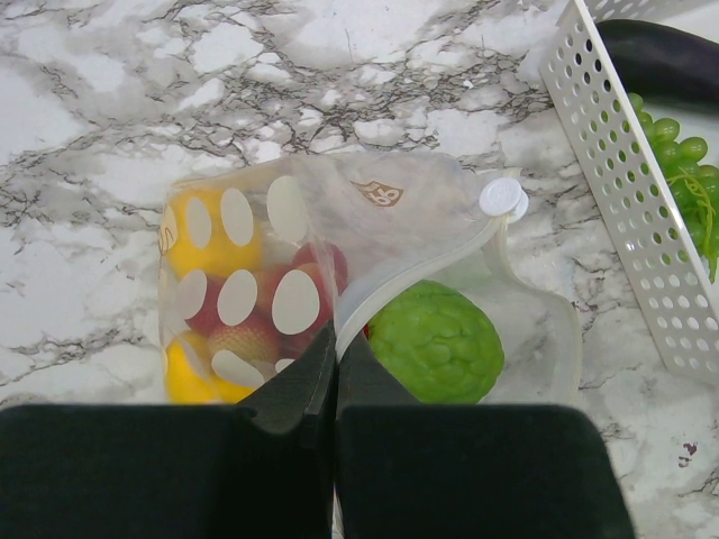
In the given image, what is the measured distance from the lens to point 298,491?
0.183ft

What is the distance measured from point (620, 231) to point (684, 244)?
66 mm

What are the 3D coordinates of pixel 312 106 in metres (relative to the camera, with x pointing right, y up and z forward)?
(-0.041, 0.136, 0.354)

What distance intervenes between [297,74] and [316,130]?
51 mm

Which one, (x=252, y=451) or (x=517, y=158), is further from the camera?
(x=517, y=158)

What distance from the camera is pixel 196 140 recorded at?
1.151ft

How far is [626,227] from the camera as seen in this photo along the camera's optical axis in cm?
31.4

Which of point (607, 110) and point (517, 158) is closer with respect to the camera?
point (607, 110)

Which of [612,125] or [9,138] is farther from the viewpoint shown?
[9,138]

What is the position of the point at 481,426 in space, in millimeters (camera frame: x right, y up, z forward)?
(9, -11, 32)

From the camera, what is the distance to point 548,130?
35.2 cm

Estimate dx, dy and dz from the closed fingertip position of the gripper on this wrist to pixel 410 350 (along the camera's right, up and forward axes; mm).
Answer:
(30, -18, 67)

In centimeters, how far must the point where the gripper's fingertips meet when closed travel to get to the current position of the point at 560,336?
24.6

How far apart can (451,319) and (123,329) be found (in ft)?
0.843

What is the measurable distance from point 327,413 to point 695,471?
37.9cm

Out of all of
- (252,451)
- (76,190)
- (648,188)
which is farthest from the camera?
(76,190)

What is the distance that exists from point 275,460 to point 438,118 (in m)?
0.347

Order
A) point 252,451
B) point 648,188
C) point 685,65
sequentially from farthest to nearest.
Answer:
point 685,65 → point 648,188 → point 252,451

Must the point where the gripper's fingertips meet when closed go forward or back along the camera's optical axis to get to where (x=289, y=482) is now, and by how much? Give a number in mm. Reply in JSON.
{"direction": "back", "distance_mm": 96}

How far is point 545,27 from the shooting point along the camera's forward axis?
36.2 cm

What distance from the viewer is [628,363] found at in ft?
1.096

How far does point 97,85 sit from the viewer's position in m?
0.355

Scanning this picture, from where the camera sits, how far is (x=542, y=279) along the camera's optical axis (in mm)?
340

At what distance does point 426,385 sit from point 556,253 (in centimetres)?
19.0

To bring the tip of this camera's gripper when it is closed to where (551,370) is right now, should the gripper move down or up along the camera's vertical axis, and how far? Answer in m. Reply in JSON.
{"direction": "down", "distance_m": 0.053}

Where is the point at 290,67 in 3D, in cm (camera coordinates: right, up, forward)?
(-5.9, 16.9, 35.7)

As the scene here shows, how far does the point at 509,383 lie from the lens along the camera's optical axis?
33.2 centimetres
